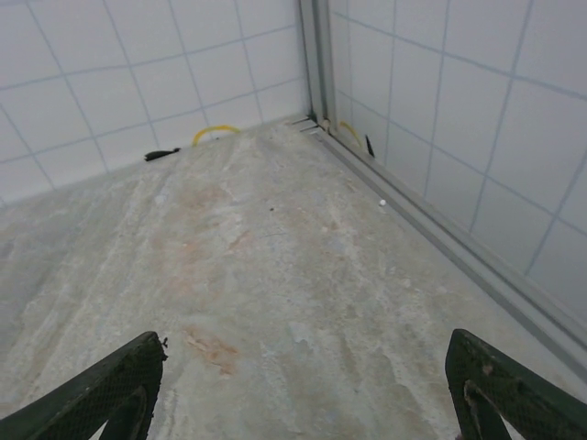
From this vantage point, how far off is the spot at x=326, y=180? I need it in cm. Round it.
38cm

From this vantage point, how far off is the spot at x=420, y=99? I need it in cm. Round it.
36cm

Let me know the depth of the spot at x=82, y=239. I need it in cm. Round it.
36cm

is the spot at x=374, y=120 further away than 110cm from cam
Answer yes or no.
no

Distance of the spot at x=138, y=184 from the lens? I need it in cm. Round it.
42cm

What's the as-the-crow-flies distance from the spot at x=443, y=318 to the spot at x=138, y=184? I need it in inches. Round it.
14in

